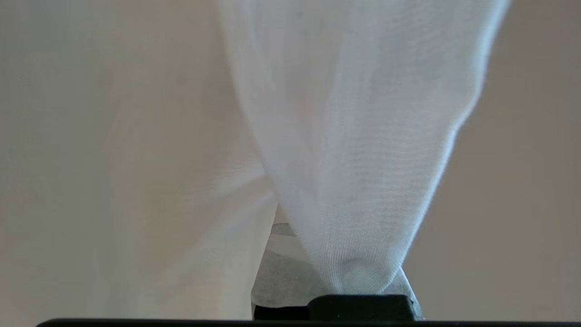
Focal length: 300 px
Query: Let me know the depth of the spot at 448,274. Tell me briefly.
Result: From the viewpoint of this photo, the spot at 448,274 is 22.5 centimetres away.
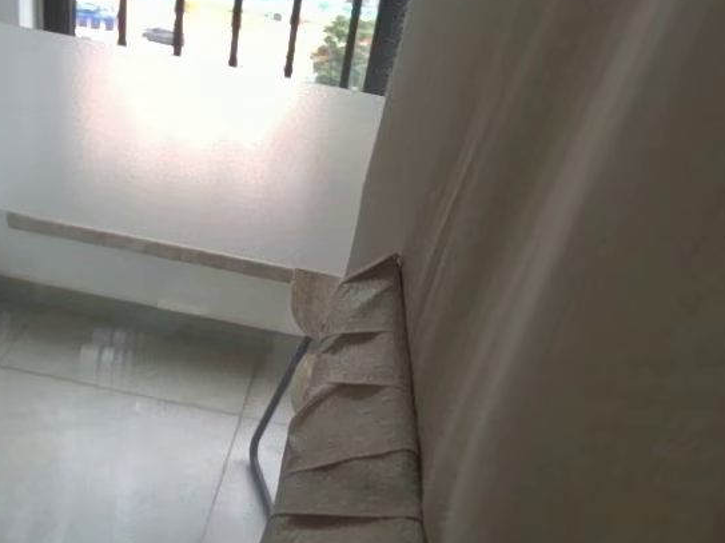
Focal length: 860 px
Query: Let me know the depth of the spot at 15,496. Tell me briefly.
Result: From the viewpoint of this photo, the spot at 15,496 is 162.9 centimetres away.
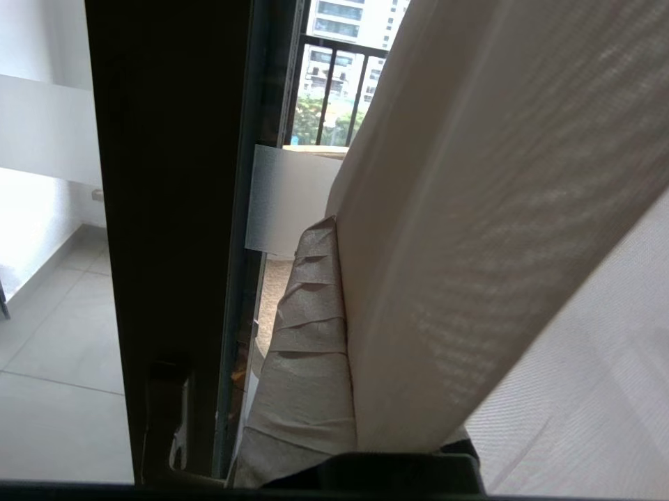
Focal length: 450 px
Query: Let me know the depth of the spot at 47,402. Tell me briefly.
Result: From the viewpoint of this photo, the spot at 47,402 is 137.7 centimetres away.
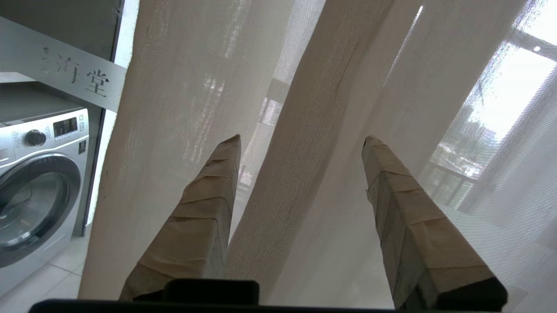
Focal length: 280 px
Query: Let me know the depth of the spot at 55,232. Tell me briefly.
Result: From the viewpoint of this photo, the spot at 55,232 is 130.6 centimetres away.
